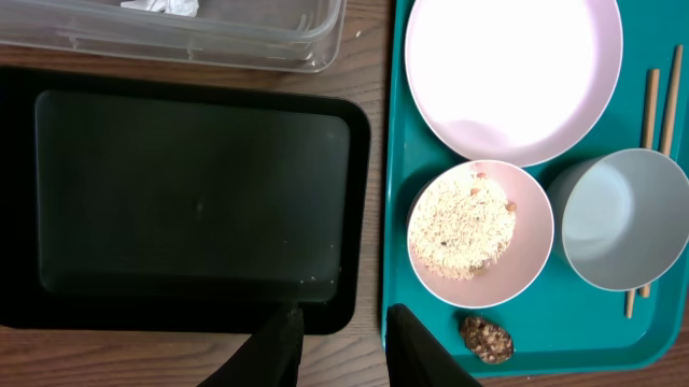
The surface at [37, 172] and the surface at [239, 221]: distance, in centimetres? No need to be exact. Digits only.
16
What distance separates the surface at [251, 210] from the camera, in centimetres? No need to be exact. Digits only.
30
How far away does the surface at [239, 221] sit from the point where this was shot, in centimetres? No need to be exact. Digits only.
30
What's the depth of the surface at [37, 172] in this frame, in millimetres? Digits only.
274
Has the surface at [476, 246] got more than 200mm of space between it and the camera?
yes
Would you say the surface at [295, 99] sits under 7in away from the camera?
no
